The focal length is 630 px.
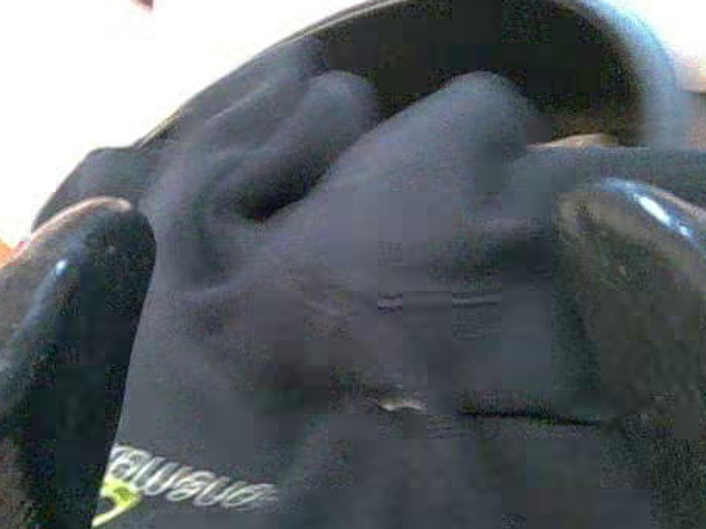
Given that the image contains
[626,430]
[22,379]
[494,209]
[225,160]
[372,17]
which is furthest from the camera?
[372,17]

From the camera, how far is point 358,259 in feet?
0.390

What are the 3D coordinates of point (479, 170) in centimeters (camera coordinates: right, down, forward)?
(2.4, -1.8, 12.3)

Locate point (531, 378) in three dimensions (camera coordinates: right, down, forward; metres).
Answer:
(0.032, 0.020, 0.115)

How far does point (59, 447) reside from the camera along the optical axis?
2.56 inches

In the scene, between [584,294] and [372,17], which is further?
[372,17]

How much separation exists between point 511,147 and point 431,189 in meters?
0.022

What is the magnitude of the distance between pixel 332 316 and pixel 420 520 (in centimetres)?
4.2

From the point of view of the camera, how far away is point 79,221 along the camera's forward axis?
0.078m

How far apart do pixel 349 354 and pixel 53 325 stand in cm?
7.5

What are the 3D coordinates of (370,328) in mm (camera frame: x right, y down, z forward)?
(3, 13, 126)

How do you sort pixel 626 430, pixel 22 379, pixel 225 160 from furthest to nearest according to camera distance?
1. pixel 225 160
2. pixel 626 430
3. pixel 22 379

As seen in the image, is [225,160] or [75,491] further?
[225,160]

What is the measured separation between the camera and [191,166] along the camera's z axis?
0.185m

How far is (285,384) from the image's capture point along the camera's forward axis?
0.142 m

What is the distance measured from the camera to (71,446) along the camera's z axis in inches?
2.65

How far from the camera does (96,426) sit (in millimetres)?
73

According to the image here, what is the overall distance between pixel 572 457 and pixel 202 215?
0.109m

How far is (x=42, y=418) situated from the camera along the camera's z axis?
0.202 feet

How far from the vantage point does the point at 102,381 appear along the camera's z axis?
7.6 cm

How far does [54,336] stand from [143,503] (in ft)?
0.339

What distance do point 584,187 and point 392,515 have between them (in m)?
0.065

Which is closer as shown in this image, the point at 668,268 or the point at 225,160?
the point at 668,268
